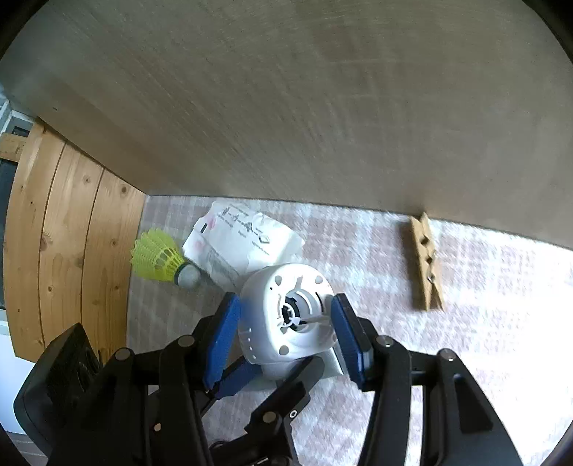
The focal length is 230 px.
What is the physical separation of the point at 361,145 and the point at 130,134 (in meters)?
0.148

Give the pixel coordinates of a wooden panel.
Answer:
[64, 252]

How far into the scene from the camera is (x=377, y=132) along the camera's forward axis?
2.79 inches

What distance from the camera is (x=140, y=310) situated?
10.48 inches

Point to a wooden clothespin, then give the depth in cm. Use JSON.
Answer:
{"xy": [427, 266], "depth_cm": 10.7}

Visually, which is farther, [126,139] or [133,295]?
[133,295]

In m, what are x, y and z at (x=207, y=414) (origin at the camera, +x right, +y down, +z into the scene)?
(-0.085, 0.192, 0.171)

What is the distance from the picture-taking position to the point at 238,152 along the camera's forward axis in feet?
0.391

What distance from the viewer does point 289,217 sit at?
0.547 feet

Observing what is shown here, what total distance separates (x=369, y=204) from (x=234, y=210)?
0.107 meters

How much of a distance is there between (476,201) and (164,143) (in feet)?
0.601

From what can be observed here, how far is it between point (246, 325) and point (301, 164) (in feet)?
0.287

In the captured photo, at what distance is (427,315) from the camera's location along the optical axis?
106 millimetres

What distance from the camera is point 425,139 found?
0.063m

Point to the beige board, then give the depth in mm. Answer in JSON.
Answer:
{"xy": [284, 105], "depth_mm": 73}

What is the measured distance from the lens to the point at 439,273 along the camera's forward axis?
0.350ft

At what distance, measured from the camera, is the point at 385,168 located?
9.1 cm

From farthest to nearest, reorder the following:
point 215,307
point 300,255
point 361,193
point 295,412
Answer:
point 215,307 > point 300,255 > point 361,193 > point 295,412

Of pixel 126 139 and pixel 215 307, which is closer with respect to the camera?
pixel 126 139

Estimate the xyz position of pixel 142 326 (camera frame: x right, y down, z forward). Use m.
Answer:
(-0.210, 0.134, 0.258)
